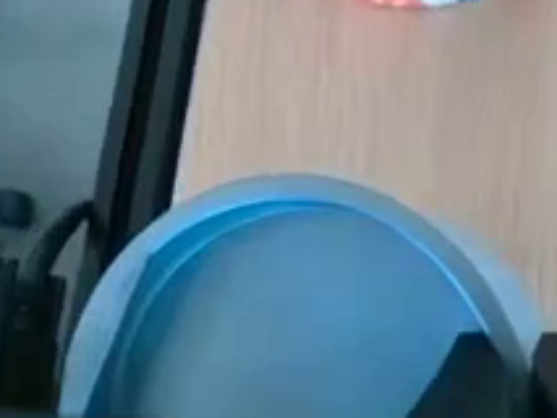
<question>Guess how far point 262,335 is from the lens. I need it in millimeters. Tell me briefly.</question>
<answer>Measured from the camera, point 262,335 is 122 mm away.</answer>
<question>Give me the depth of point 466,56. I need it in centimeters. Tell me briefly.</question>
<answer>Point 466,56 sits 18.4 cm from the camera.</answer>
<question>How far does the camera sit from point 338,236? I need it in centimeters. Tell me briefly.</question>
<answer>The distance from the camera to point 338,236 is 11.7 cm.</answer>
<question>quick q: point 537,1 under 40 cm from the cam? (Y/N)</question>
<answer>Y</answer>
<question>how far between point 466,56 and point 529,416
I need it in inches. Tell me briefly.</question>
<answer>The estimated distance from point 529,416 to point 466,56 is 4.3 in.</answer>
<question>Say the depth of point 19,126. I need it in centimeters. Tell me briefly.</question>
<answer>Point 19,126 lies at roughly 132.4 cm from the camera.</answer>
